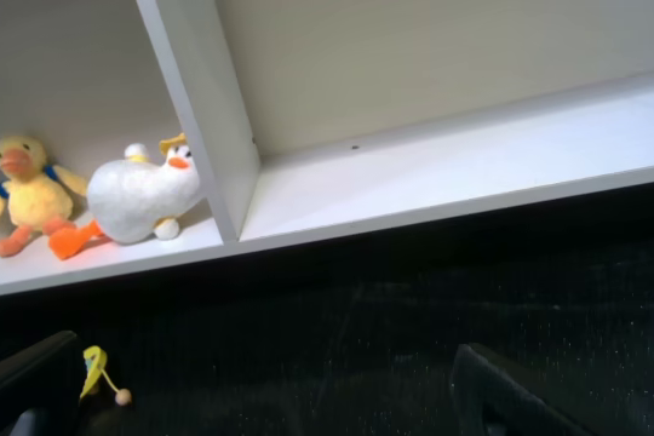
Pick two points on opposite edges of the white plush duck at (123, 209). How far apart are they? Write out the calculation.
Actual span ≈ 7.5 cm
Opposite edges: (113, 161), (131, 242)
Span in the image = √((131 - 113)² + (242 - 161)²) = 83 px
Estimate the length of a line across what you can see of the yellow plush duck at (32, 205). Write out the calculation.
Actual span ≈ 11.2 cm
Opposite edges: (24, 246), (44, 148)
Span in the image = √((44 - 24)² + (246 - 148)²) = 100 px
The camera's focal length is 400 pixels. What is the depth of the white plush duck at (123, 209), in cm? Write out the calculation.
Distance from the camera = focal length · actual span / span in the image = 400 · 7.5 / 83 = 36.1 cm
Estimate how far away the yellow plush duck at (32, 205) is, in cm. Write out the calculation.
Distance from the camera = focal length · actual span / span in the image = 400 · 11.2 / 100 = 44.8 cm
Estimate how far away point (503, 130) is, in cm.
38.2
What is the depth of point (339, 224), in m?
0.305
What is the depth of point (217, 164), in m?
0.308
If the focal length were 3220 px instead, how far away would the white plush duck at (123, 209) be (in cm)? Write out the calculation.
Distance from the camera = focal length · actual span / span in the image = 3220 · 7.5 / 83 = 291.0 cm
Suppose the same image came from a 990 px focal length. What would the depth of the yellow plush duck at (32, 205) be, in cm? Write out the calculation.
Distance from the camera = focal length · actual span / span in the image = 990 · 11.2 / 100 = 110.9 cm
